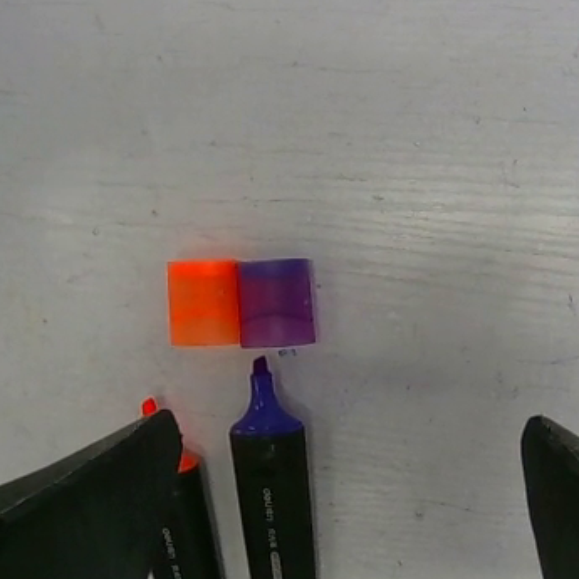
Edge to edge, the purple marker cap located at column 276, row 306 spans 2.6 centimeters.
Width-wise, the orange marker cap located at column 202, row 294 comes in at 2.6 centimeters.
